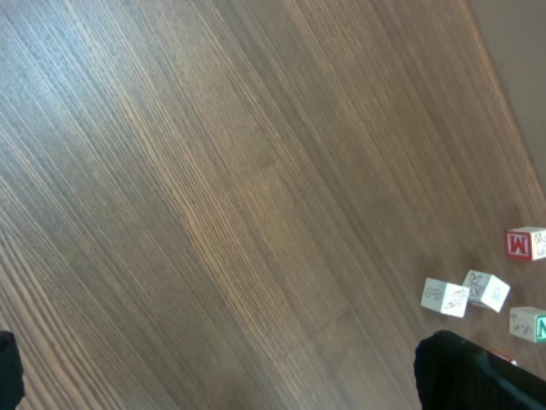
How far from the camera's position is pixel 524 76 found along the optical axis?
0.47m

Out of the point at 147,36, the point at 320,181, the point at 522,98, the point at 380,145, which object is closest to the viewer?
the point at 147,36

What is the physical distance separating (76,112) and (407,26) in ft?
1.11

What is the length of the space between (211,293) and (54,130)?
7.37 inches

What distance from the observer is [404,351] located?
17.62 inches

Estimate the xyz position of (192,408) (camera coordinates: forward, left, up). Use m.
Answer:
(0.359, 0.071, -0.178)

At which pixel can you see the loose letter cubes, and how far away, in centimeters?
[483,293], 44.8 centimeters

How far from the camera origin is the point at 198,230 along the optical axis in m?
0.36

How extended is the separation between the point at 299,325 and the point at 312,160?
15.6 cm

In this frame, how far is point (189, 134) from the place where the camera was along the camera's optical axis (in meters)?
0.35

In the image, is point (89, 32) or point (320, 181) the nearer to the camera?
point (89, 32)

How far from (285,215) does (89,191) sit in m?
0.17

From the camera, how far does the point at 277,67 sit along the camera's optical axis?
0.39 meters

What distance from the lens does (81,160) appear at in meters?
0.32

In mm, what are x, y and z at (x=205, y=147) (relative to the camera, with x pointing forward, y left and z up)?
(361, 60, 50)

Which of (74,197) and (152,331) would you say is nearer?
(74,197)

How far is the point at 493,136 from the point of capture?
1.615ft

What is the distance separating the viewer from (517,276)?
509 millimetres
